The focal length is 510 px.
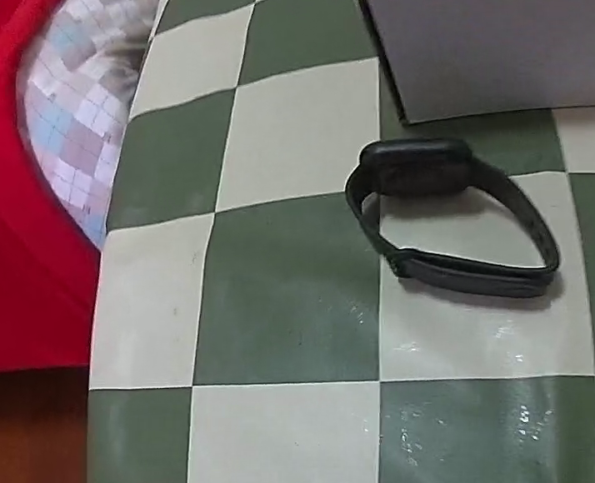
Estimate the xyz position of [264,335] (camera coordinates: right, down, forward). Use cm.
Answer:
(-1.3, 3.6, 19.4)

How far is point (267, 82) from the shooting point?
262mm

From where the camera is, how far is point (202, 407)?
190mm

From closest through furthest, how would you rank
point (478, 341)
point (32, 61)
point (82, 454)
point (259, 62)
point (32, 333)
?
point (478, 341), point (259, 62), point (32, 61), point (32, 333), point (82, 454)

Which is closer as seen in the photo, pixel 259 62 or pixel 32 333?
pixel 259 62

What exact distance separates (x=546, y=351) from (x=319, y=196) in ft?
0.358

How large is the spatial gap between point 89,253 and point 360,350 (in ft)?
0.883

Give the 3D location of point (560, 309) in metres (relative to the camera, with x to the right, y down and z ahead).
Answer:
(0.090, 0.019, 0.158)

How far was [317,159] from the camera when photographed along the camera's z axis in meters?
0.225

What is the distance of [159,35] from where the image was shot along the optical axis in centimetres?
33.0

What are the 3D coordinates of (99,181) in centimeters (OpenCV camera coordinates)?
(-13.6, -4.8, 33.9)

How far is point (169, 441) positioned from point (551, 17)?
0.217m

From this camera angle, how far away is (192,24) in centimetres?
32.1

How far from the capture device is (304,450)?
6.61 inches

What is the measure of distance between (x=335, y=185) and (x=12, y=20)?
13.45 inches

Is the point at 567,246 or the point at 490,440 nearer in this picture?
the point at 490,440

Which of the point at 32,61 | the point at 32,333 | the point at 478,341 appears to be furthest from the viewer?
the point at 32,333

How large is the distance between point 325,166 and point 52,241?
0.240m

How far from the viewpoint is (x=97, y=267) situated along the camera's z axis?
1.258 ft

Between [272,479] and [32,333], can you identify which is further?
[32,333]

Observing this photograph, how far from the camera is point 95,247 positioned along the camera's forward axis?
0.373 metres

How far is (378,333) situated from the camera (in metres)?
0.178

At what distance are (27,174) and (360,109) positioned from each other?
23.4 centimetres
